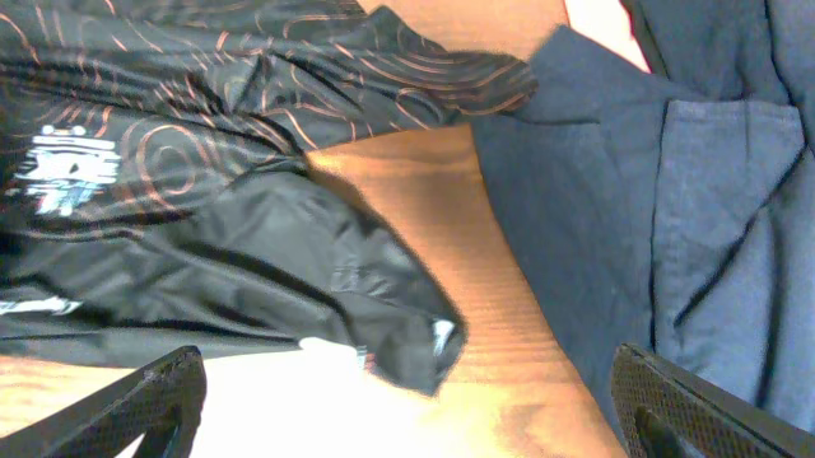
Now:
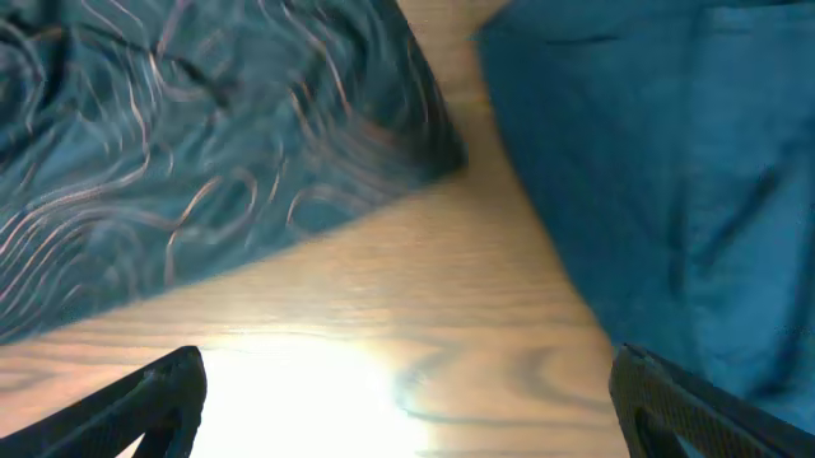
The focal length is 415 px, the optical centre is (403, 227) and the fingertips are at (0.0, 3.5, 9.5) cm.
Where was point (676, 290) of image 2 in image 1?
[655, 351]
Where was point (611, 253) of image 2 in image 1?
[594, 315]
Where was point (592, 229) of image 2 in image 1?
[576, 292]
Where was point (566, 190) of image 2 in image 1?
[551, 254]
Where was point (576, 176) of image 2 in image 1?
[560, 241]
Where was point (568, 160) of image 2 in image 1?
[553, 227]
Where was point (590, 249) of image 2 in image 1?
[574, 311]
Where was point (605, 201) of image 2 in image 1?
[588, 266]
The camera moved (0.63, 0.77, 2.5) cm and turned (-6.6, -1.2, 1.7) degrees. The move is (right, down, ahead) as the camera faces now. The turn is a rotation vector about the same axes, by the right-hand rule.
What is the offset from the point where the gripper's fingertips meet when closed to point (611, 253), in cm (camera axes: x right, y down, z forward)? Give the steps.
In image 1: (594, 315)
Lens distortion: small
Corrected for the turn = (594, 315) rotated by (6.6, 1.2, -1.7) degrees = (603, 261)
Disparity in x = 603 − 611 = -8 px, too small to triangulate
Depth by eye ≈ 30.0 cm
Right of the camera ≈ 15.2 cm
Down from the camera ≈ 1.9 cm
Offset = (right, down, depth) − fingertips = (15.2, 1.9, 30.0) − (0.0, 3.5, 9.5) = (15.2, -1.6, 20.5) cm
Between the fingers? no
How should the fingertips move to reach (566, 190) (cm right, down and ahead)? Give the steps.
In image 1: (551, 254)
Lens distortion: small
Corrected for the turn = (551, 254) rotated by (6.6, 1.2, -1.7) degrees = (561, 202)
Disparity in y = 202 − 190 = 12 px
Pixels from centre = 202 − 227 = -25 px
Depth = (focal length × move down − pixels from centre × move ahead) ÷ disparity = (415 × 0.77 − (-25) × 2.5) ÷ 12 = (319.55 − (-62.5)) ÷ 12 = 382.05 ÷ 12 = 31.8 cm
Right of the camera = (x − centre x) × depth ÷ focal length = (566 − 403) × 31.8 ÷ 415 = 12.5 cm
Down from the camera = (y − centre y) × depth ÷ focal length = (190 − 227) × 31.8 ÷ 415 = -2.8 cm
Offset = (right, down, depth) − fingertips = (12.5, -2.8, 31.8) − (0.0, 3.5, 9.5) = (12.5, -6.3, 22.3) cm
Between the fingers? no
